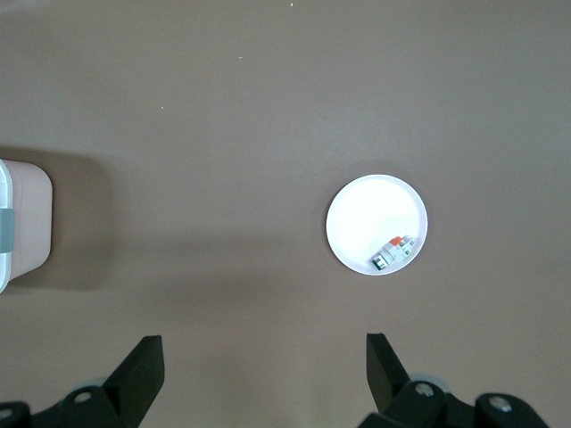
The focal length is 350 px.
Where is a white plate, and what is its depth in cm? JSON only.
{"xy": [377, 209], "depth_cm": 63.5}
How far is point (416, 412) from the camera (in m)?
0.094
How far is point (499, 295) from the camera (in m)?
0.658
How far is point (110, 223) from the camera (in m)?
0.646
